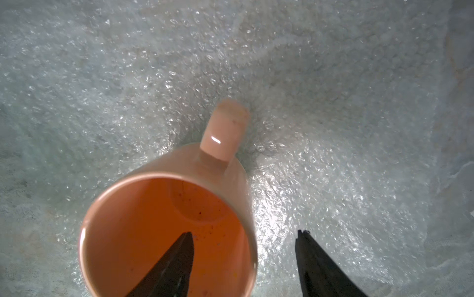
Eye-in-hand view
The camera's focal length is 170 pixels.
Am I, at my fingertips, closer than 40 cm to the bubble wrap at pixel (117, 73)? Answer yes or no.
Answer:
Yes.
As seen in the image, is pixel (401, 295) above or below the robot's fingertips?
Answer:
Below.
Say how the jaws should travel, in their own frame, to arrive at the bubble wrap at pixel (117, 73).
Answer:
Left 11.4 cm; up 7.6 cm; forward 10.0 cm.
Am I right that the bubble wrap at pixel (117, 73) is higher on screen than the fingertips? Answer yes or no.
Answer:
Yes.
